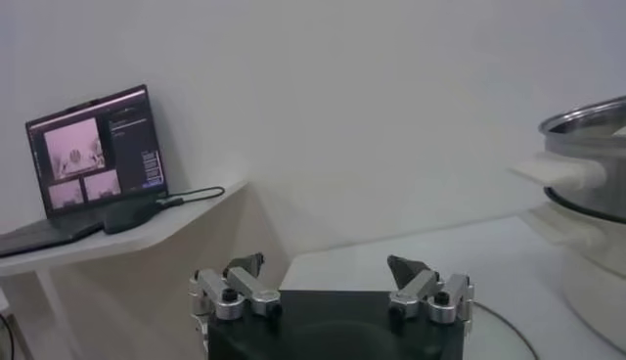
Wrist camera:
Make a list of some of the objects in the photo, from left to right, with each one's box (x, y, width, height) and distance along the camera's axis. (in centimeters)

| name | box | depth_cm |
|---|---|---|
| black laptop | [0, 85, 167, 172] | 75.7 |
| white wall shelf | [0, 180, 246, 96] | 45.8 |
| black computer mouse | [104, 199, 60, 35] | 47.9 |
| white steamer pot | [520, 202, 106, 149] | 31.6 |

